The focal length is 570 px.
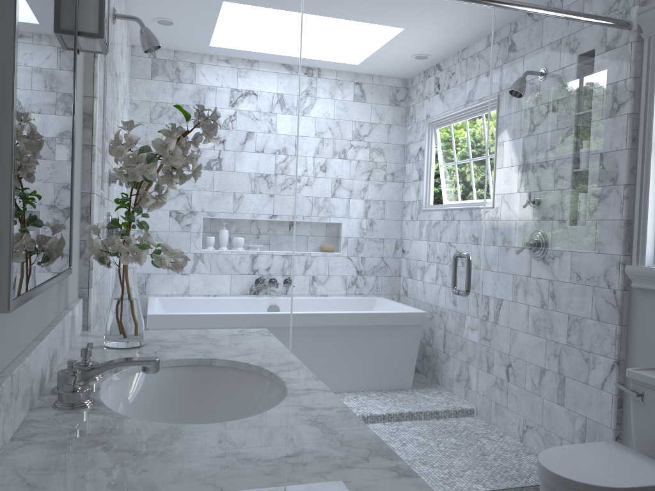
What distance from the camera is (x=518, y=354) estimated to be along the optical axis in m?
5.07

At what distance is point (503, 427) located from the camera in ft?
16.5

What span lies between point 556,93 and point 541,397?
3198mm

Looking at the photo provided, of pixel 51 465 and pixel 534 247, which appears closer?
pixel 51 465

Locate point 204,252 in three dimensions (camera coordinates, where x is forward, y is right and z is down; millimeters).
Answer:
(6130, -1331, 73)

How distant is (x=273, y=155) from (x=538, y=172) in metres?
2.91

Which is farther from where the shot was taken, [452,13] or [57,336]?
[452,13]

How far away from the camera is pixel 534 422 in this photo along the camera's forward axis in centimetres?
491

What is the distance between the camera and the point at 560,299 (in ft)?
16.8

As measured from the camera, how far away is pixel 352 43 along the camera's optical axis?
23.4 feet

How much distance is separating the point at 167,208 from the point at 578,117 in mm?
4488

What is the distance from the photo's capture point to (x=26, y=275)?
1000mm

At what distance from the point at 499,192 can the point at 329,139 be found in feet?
6.98

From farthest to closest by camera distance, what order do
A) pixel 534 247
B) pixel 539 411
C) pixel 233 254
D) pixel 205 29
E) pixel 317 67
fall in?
pixel 317 67
pixel 205 29
pixel 233 254
pixel 534 247
pixel 539 411

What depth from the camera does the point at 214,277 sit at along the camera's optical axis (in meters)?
6.04

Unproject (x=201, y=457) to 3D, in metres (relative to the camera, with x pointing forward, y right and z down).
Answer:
(0.90, -0.20, 0.34)

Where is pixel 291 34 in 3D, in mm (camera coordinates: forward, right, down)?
(7027, -448, -2619)

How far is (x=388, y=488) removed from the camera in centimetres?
82

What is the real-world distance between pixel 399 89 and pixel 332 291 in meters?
2.87

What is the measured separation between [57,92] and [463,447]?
167 inches

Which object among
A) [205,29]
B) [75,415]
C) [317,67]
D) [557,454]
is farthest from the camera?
[317,67]

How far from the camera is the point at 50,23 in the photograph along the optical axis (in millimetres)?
1150

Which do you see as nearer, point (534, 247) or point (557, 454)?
point (557, 454)
